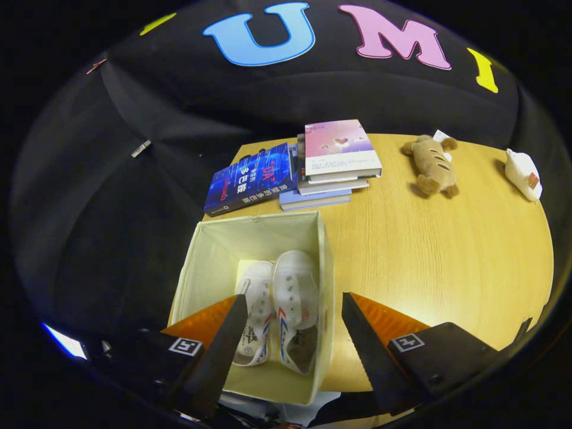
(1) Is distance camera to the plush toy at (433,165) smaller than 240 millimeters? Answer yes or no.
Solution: no
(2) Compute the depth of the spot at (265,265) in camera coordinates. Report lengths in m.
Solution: 0.364 meters
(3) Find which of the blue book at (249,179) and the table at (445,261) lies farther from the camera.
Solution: the blue book
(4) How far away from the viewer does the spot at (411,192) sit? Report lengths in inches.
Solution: 15.7 inches
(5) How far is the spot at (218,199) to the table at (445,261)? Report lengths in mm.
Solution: 556 millimeters
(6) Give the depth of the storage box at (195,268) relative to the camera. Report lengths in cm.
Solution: 26.8 centimeters
